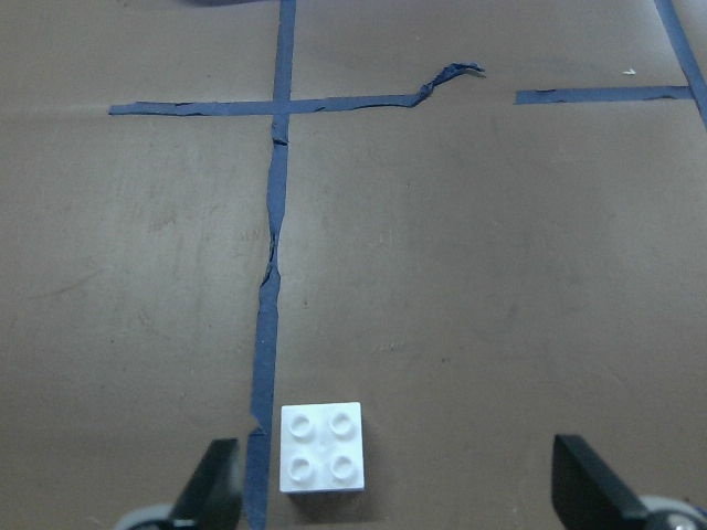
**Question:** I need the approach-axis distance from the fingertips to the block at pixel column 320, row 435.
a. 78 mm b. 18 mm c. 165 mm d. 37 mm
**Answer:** d

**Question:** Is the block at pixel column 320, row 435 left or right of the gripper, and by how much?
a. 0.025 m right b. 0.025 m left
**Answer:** b

